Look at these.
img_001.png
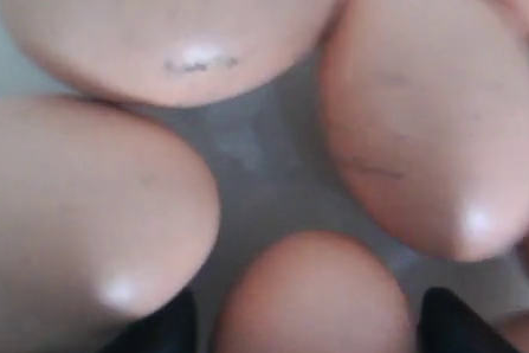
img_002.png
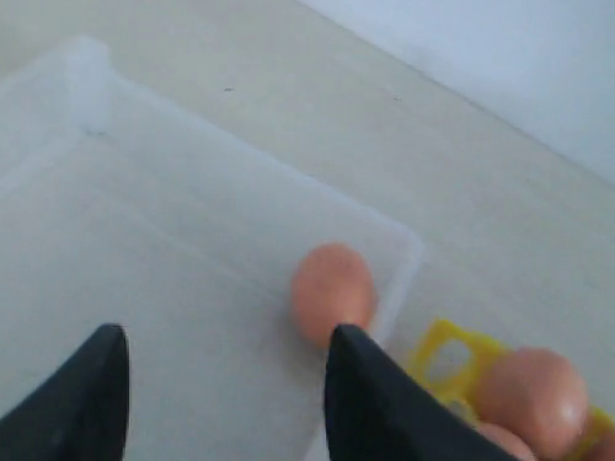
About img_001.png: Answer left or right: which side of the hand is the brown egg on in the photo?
right
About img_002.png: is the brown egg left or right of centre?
right
